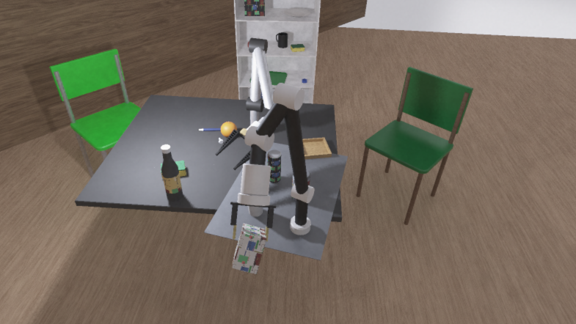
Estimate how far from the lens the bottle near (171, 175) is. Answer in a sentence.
The camera is separated from the bottle near (171, 175) by 1.41 metres.
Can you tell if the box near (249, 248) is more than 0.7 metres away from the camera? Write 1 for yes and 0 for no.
1
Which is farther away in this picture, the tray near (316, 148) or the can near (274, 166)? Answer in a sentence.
Checking the tray near (316, 148) against the can near (274, 166), the farther from the camera turns out to be the tray.
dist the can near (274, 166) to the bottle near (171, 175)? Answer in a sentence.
A string stretched from the can near (274, 166) to the bottle near (171, 175) would measure 0.39 metres.
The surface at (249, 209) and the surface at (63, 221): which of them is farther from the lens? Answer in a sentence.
Of the surface at (249, 209) and the surface at (63, 221), the one sitting further away is the surface at (63, 221).
